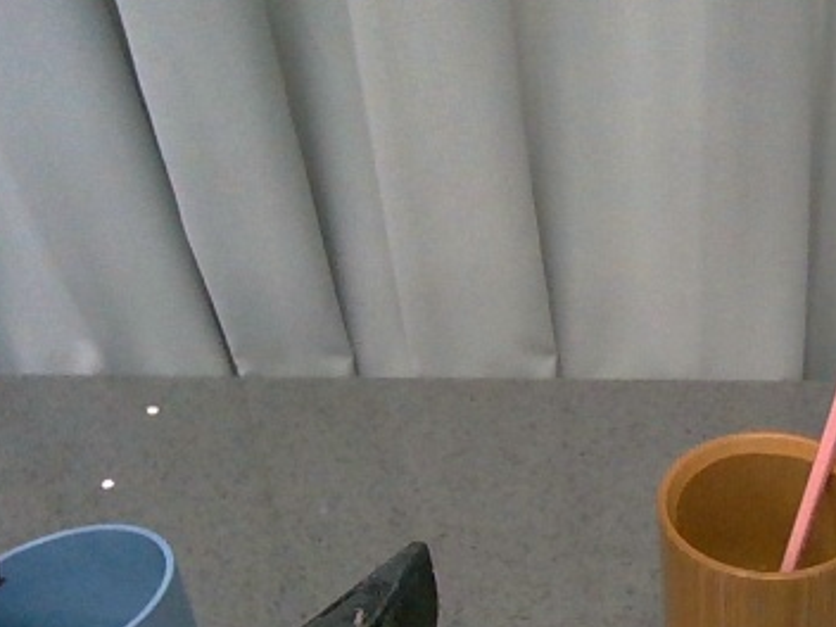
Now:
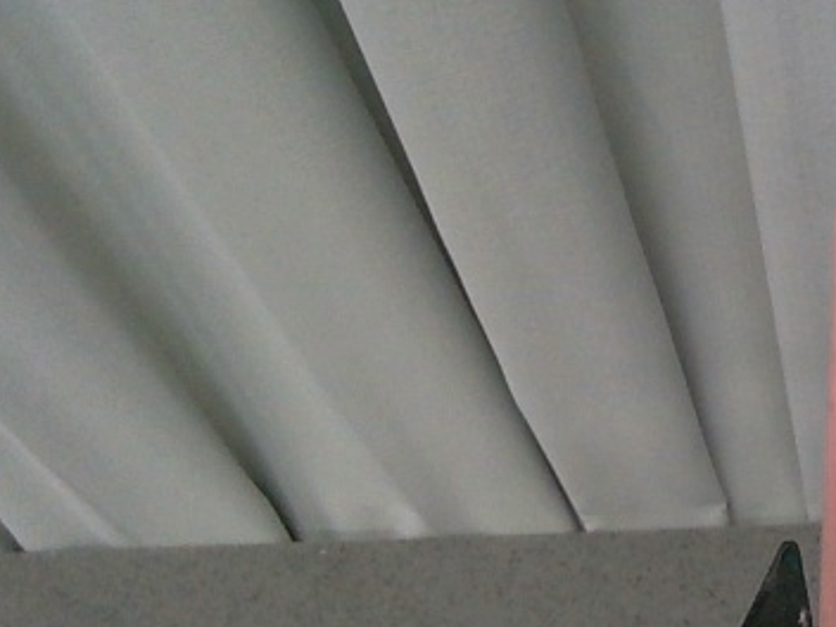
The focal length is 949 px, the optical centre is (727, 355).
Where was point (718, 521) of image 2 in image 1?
[345, 372]
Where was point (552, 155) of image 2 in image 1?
[228, 38]
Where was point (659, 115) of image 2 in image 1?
[313, 34]
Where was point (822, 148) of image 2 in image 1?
[404, 55]
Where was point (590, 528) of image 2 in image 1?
[242, 372]
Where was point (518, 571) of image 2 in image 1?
[174, 395]
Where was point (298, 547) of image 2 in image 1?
out of view
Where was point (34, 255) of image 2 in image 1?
out of view
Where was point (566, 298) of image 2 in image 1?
[231, 149]
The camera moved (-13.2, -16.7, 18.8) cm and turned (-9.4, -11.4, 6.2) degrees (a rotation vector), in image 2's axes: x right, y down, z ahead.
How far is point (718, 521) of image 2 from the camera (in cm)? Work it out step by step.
Same point in image 1: (345, 372)
Lens distortion: small
Corrected for the turn = (345, 372) rotated by (9.4, 11.4, -6.2) degrees = (544, 248)
Parallax in y = 248 - 521 = -273 px
Pixels from centre = 248 - 355 = -107 px
Depth = (focal length * move down - pixels from centre * move ahead) / parallax = (949 * (-16.7) - (-107) * 18.8) / (-273) = (-15848.3 - (-2011.6)) / (-273) = -13836.7 / (-273) = 50.7 cm
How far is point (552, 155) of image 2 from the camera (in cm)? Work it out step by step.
Same point in image 1: (228, 38)
Lens distortion: small
Corrected for the turn = (228, 38) rotated by (9.4, 11.4, -6.2) degrees = (388, -64)
Parallax in y = -64 - 155 = -219 px
Pixels from centre = -64 - 355 = -419 px
Depth = (focal length * move down - pixels from centre * move ahead) / parallax = (949 * (-16.7) - (-419) * 18.8) / (-219) = (-15848.3 - (-7877.2)) / (-219) = -7971.1 / (-219) = 36.4 cm
